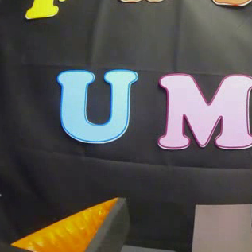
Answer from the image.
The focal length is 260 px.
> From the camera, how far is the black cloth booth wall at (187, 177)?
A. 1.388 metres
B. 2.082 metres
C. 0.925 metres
C. 0.925 metres
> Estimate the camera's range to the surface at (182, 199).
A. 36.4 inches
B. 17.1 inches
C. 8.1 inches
A. 36.4 inches
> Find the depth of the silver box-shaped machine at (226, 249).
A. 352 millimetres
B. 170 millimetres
A. 352 millimetres
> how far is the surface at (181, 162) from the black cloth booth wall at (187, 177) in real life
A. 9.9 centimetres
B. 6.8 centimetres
B. 6.8 centimetres
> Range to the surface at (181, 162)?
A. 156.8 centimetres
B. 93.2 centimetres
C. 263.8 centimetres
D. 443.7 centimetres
B. 93.2 centimetres
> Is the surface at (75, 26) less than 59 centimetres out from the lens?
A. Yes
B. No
B. No
